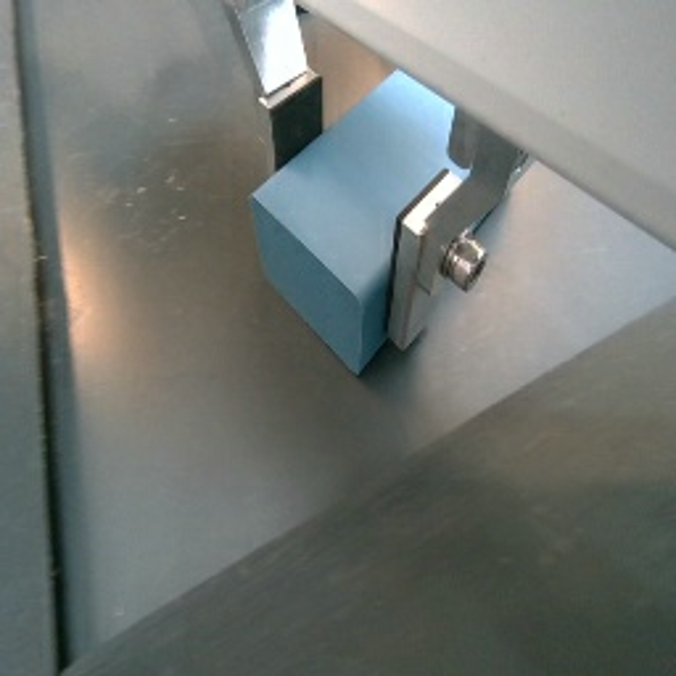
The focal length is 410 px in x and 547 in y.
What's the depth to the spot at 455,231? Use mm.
The distance between the lens and the spot at 455,231 is 112 mm.

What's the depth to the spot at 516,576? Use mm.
The distance between the lens and the spot at 516,576 is 70 mm.

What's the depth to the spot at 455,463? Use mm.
The distance between the lens and the spot at 455,463 is 106 mm.

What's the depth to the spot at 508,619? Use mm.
The distance between the lens and the spot at 508,619 is 64 mm.

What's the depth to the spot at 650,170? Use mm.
The distance between the lens and the spot at 650,170 is 56 mm.

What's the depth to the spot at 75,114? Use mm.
The distance between the lens and the spot at 75,114 is 201 mm.

